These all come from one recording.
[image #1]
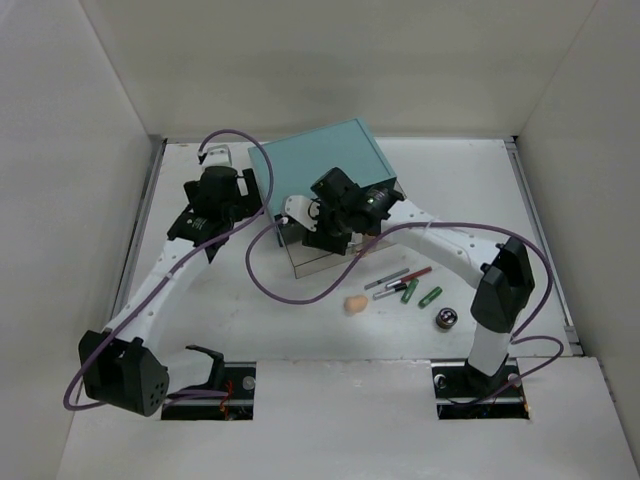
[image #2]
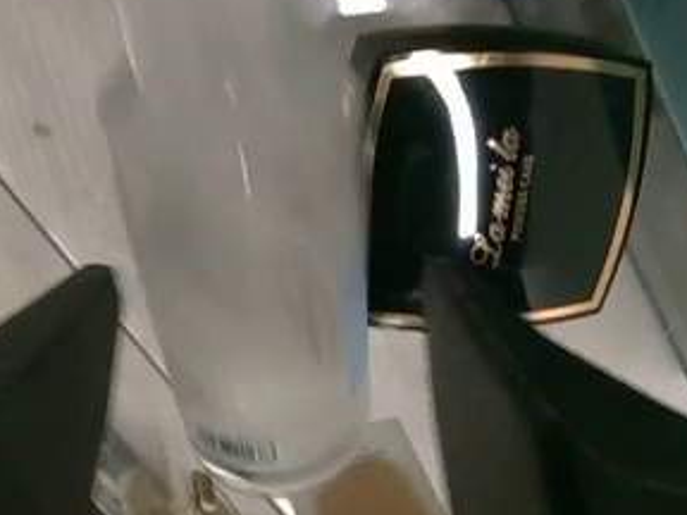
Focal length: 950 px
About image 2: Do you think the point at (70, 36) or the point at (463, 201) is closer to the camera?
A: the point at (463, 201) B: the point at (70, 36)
A: the point at (463, 201)
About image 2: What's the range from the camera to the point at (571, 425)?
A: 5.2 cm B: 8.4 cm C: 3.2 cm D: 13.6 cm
B: 8.4 cm
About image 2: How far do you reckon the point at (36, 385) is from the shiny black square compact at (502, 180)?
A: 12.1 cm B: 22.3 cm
A: 12.1 cm
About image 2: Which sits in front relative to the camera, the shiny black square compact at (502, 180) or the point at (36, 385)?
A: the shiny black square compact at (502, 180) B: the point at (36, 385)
B: the point at (36, 385)
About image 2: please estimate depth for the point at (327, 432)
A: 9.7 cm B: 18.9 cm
B: 18.9 cm
